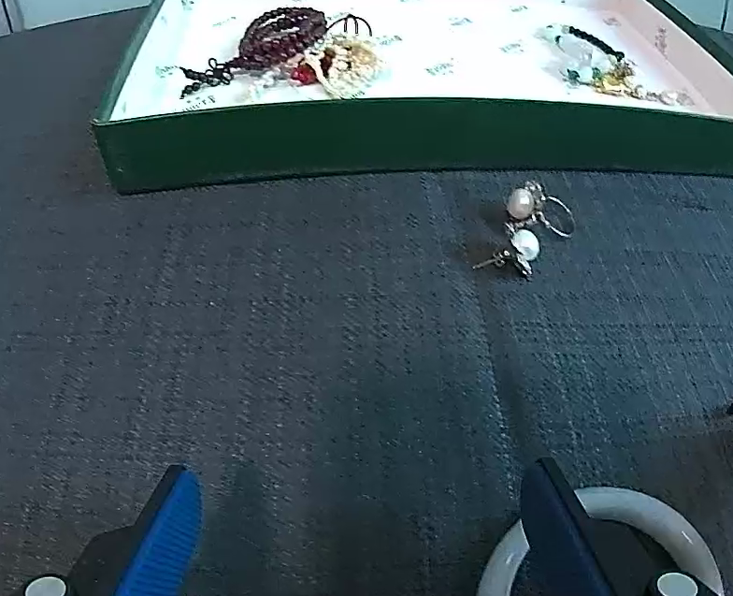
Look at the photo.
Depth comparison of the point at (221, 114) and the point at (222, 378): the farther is the point at (221, 114).
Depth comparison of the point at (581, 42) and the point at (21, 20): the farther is the point at (21, 20).
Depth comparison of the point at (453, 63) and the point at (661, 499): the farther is the point at (453, 63).
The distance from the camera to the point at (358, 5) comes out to 0.35 metres.
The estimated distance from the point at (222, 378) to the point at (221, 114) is 0.10 metres.
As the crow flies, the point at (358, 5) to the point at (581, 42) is 0.15 metres.
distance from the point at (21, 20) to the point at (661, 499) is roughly 0.54 metres
